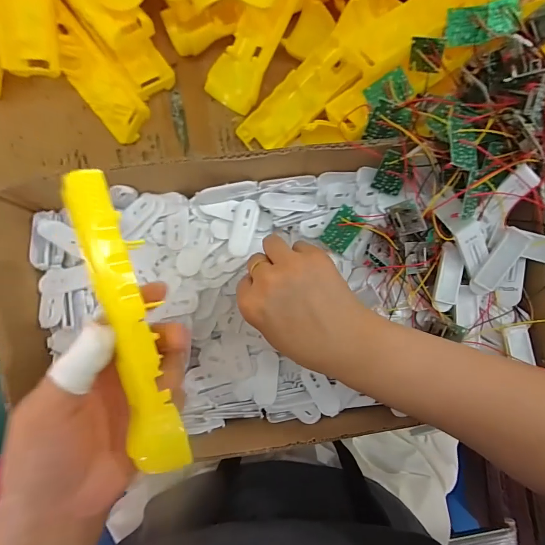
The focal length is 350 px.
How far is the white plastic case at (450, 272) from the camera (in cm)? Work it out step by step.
Edges: (453, 243), (440, 312)
Real size ≈ 6.0 cm
Size in the image = sqrt((453 - 440)^2 + (312 - 243)^2) = 70 px
Distance from the camera = focal length * real size / size in the image = 350 * 6.0 / 70 = 30.0 cm
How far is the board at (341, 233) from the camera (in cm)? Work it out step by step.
Edges: (354, 212), (327, 249)
Real size ≈ 3.8 cm
Size in the image = sqrt((354 - 327)^2 + (249 - 212)^2) = 46 px
Distance from the camera = focal length * real size / size in the image = 350 * 3.8 / 46 = 28.9 cm
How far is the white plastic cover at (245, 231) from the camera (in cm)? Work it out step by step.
Edges: (250, 199), (236, 257)
Real size ≈ 5.1 cm
Size in the image = sqrt((250 - 236)^2 + (257 - 199)^2) = 60 px
Distance from the camera = focal length * real size / size in the image = 350 * 5.1 / 60 = 29.7 cm
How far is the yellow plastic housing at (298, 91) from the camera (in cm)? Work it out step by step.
Edges: (246, 145), (345, 48)
Real size ≈ 13.1 cm
Size in the image = sqrt((345 - 246)^2 + (145 - 48)^2) = 139 px
Distance from the camera = focal length * real size / size in the image = 350 * 13.1 / 139 = 33.0 cm
